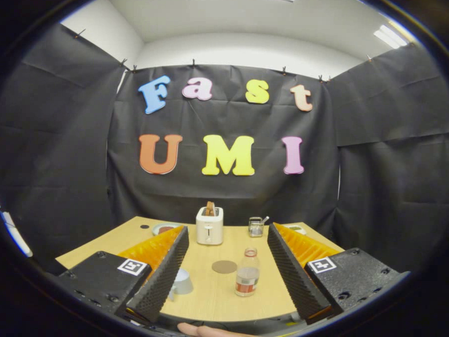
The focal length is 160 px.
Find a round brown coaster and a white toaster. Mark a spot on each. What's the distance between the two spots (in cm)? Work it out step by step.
Round brown coaster: at (223, 266), depth ≈ 46.7 cm
White toaster: at (209, 223), depth ≈ 63.8 cm
Difference across the image ≈ 13.8 cm
Depth difference = 63.8 - 46.7 = 17.1 cm
Distance = √(difference across the image² + depth difference²) = √(13.8² + 17.1²) = 22.0 cm
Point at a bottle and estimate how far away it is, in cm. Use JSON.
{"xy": [247, 277], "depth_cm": 29.3}
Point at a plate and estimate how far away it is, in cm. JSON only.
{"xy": [169, 225], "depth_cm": 80.8}
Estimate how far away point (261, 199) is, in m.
1.054
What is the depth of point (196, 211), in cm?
100.8
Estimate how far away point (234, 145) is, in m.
1.086
